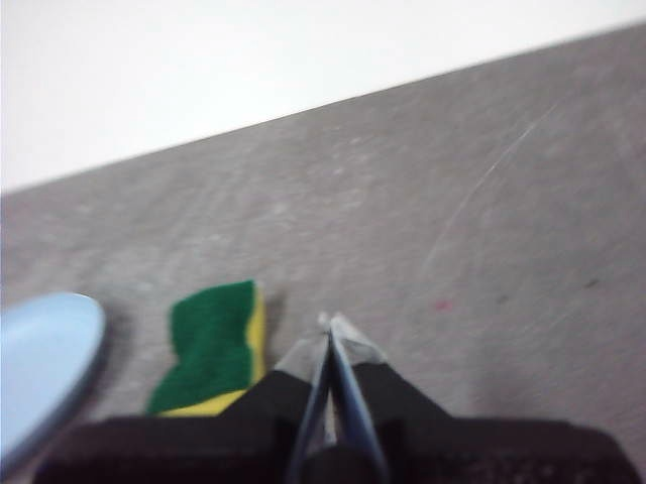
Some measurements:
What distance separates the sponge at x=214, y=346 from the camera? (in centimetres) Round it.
29 cm
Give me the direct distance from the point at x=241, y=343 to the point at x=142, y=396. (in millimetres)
92 mm
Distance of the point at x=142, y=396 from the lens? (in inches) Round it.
12 in
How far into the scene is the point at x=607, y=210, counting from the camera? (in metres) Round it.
0.33 m
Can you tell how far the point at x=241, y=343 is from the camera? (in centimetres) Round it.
28 cm
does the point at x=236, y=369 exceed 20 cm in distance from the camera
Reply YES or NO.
YES
